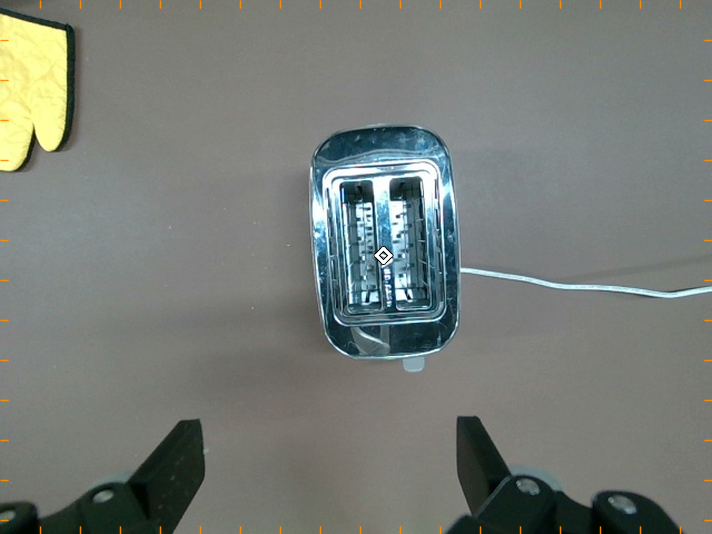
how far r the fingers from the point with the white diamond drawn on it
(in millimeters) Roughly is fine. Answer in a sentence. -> It measures 304 mm.
